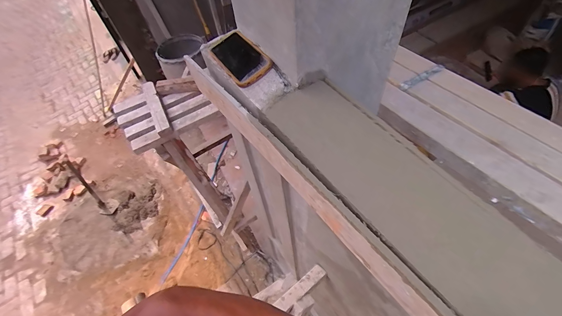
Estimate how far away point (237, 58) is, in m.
0.53
